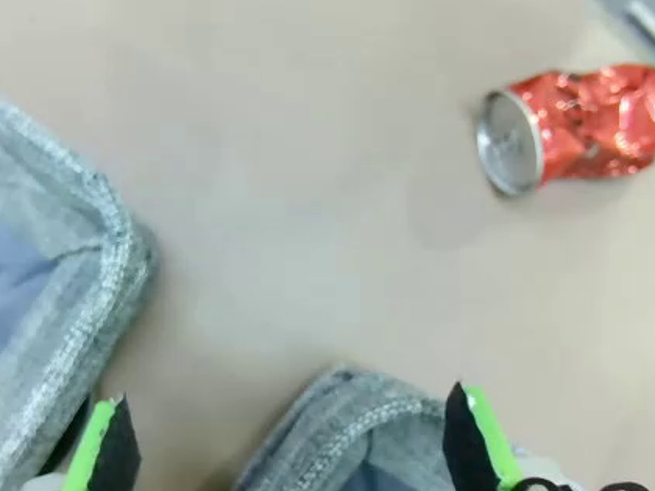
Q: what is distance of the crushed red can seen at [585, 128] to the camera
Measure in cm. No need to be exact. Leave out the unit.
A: 25
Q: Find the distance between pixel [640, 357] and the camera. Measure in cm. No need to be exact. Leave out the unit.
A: 29
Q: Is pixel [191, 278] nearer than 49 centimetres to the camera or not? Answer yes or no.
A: yes
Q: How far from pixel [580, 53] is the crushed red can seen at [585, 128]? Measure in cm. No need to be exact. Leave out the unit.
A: 10
